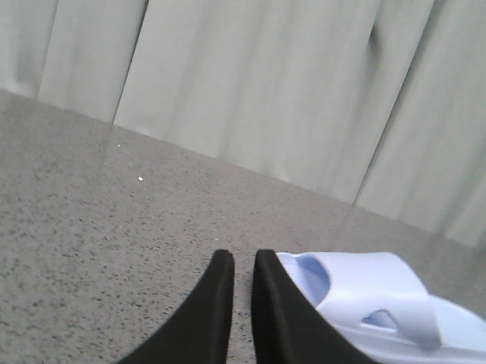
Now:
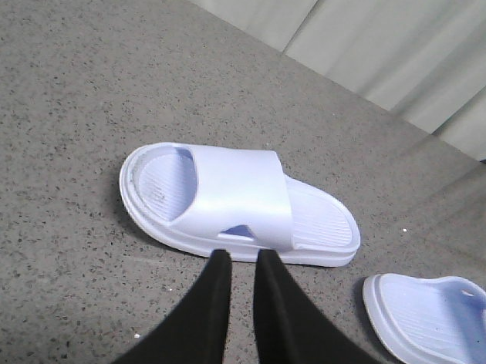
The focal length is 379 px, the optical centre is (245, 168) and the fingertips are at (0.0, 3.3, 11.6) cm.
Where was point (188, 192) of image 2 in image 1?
[318, 292]
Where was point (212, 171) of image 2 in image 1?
[342, 268]
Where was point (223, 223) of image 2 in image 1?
[363, 308]
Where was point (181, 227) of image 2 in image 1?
[325, 314]
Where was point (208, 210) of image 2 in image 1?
[346, 295]
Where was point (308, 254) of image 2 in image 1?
[456, 357]
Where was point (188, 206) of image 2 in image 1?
[324, 296]
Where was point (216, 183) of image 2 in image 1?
[348, 277]
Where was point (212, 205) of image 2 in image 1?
[350, 294]
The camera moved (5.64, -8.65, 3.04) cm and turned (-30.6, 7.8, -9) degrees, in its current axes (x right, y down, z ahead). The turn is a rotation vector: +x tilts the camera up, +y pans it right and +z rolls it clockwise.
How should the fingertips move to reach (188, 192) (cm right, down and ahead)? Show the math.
In image 1: (318, 292)
Lens distortion: small
With the camera's turn undone = (318, 292) rotated by (30.6, -7.8, 9) degrees = (260, 90)
Shift in y = 90 − 192 = -102 px
Pixels from centre = 90 − 168 = -78 px
Depth = (focal length × move down − pixels from centre × move ahead) / shift = (379 × (-8.65) − (-78) × 3.04) / (-102) = (-3278.35 − (-237.12)) / (-102) = -3041.23 / (-102) = 29.8 cm
Right of the camera = (x − centre x) × depth / focal length = (188 − 245) × 29.8 / 379 = -4.5 cm
Down from the camera = (y − centre y) × depth / focal length = (192 − 168) × 29.8 / 379 = 1.9 cm
From the fingertips = (right, down, depth) − fingertips = (-4.5, 1.9, 29.8) − (0.0, 3.3, 11.6) = (-4.5, -1.4, 18.2) cm
Between the fingers? no
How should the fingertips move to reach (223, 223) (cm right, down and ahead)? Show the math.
In image 1: (363, 308)
Lens distortion: small
With the camera's turn undone = (363, 308) rotated by (30.6, -7.8, 9) degrees = (297, 110)
Shift in y = 110 − 223 = -113 px
Pixels from centre = 110 − 168 = -58 px
Depth = (focal length × move down − pixels from centre × move ahead) / shift = (379 × (-8.65) − (-58) × 3.04) / (-113) = (-3278.35 − (-176.32)) / (-113) = -3102.03 / (-113) = 27.5 cm
Right of the camera = (x − centre x) × depth / focal length = (223 − 245) × 27.5 / 379 = -1.6 cm
Down from the camera = (y − centre y) × depth / focal length = (223 − 168) × 27.5 / 379 = 4.0 cm
From the fingertips = (right, down, depth) − fingertips = (-1.6, 4.0, 27.5) − (0.0, 3.3, 11.6) = (-1.6, 0.7, 15.9) cm
Between the fingers? no
